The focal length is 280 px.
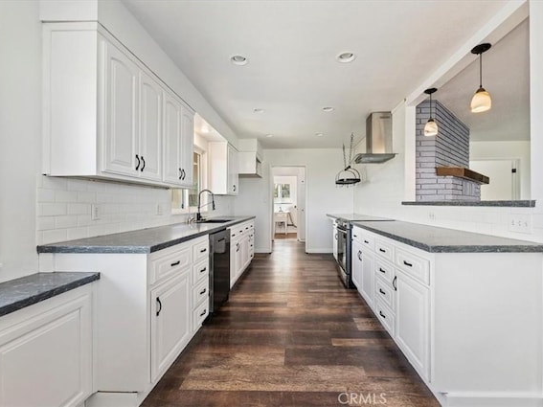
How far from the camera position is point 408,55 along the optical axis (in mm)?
2441

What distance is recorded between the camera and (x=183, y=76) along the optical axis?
2868 millimetres

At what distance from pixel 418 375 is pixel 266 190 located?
16.5 ft

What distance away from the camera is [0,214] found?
1.42 meters

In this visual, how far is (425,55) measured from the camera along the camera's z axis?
2435mm

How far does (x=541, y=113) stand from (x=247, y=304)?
2.93 meters

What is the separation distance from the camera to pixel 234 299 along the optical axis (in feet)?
11.0

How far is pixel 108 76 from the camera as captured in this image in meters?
1.75

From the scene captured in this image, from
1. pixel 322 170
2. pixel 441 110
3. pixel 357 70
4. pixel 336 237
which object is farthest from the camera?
pixel 322 170

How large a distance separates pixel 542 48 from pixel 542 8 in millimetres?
232

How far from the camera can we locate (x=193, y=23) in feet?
6.78

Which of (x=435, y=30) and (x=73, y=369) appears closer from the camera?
(x=73, y=369)

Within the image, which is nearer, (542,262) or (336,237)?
(542,262)

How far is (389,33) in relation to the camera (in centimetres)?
213

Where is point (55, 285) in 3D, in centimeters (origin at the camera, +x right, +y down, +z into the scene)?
(-99, 38, 134)

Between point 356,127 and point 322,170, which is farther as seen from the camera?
point 322,170

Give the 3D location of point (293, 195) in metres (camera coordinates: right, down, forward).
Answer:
(0.95, -0.32, 11.89)

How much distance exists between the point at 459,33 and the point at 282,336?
279 centimetres

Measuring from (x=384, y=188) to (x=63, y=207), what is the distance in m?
3.89

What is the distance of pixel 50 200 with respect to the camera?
5.55ft

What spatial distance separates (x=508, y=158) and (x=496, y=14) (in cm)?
549

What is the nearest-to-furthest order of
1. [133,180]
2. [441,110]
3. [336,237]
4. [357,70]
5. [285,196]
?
[133,180], [357,70], [441,110], [336,237], [285,196]

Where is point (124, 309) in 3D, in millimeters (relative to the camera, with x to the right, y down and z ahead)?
(-804, 582, 1585)
